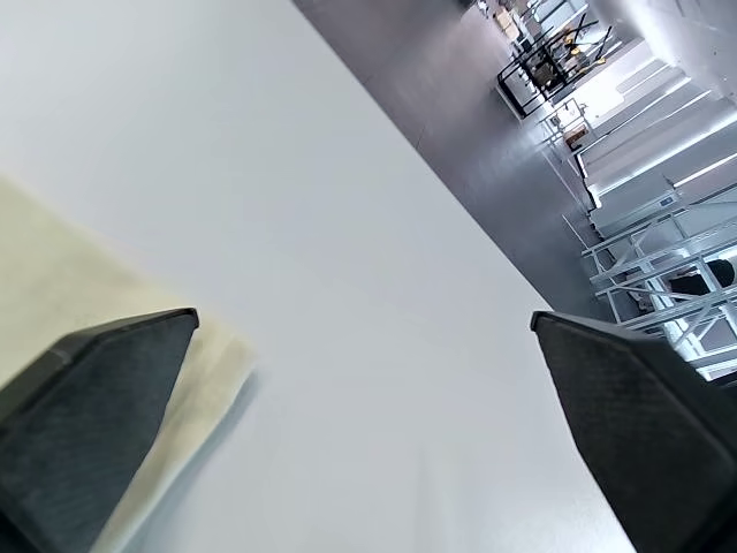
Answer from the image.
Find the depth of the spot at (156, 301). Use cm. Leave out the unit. 11.0
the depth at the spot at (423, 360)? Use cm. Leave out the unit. 18.9
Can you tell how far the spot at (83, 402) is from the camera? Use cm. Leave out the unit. 6.0
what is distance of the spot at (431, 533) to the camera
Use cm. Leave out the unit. 14.1
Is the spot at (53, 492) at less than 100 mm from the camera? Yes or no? Yes.
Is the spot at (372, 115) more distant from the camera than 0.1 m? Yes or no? Yes.
